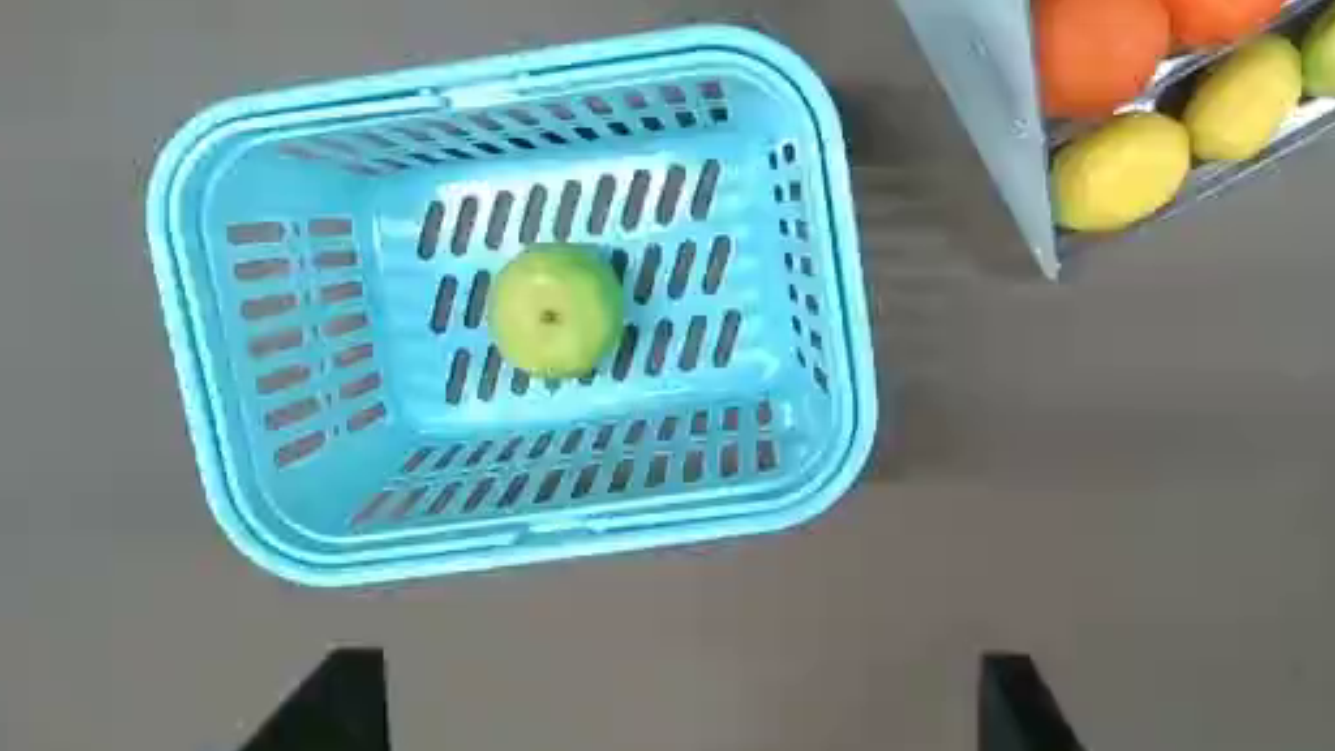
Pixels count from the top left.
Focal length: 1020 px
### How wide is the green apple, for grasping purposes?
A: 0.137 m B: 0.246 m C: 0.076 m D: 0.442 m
C

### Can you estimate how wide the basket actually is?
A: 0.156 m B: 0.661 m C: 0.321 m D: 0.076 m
C

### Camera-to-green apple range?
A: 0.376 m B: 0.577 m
B

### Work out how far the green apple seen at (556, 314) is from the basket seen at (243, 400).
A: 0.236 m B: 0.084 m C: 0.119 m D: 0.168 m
D

